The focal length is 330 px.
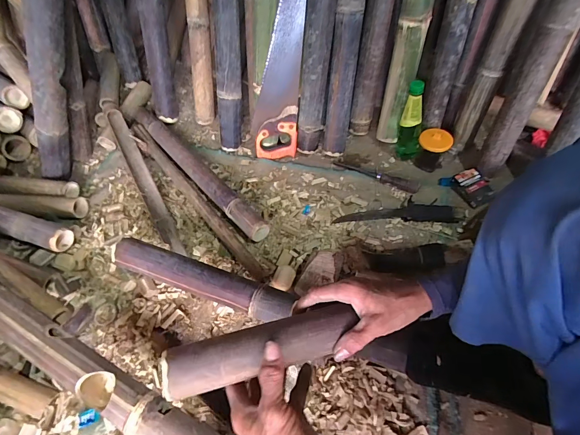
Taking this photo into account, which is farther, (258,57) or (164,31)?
(164,31)

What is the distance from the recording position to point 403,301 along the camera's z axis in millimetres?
404

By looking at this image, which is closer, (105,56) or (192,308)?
(192,308)

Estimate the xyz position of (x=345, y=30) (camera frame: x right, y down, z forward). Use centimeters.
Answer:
(12.3, -41.7, 73.5)

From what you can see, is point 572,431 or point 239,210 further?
point 239,210

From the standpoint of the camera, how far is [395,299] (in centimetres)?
40.6

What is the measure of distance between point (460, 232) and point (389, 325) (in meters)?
0.45

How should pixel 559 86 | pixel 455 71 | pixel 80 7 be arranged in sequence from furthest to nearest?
pixel 80 7
pixel 559 86
pixel 455 71

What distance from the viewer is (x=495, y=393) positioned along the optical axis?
47.7 cm

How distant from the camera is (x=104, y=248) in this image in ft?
2.63

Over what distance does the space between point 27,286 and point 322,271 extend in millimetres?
593

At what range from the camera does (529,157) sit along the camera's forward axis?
2.693 ft

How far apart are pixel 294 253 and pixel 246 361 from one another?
39.3 centimetres

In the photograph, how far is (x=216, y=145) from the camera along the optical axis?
101.7cm

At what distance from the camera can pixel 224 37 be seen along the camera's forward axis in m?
0.78

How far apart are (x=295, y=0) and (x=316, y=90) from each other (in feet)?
0.65

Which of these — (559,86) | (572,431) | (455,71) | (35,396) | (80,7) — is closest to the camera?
(572,431)

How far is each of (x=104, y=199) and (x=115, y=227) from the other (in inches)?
4.70

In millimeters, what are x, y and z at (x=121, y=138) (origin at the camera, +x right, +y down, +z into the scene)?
(-492, -231, 961)

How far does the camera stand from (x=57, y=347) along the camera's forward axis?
55.1 centimetres

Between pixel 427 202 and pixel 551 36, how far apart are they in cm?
39.0

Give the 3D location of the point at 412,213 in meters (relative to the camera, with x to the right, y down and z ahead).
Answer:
(0.289, -0.008, 0.776)

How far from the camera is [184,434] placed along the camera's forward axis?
1.620 ft
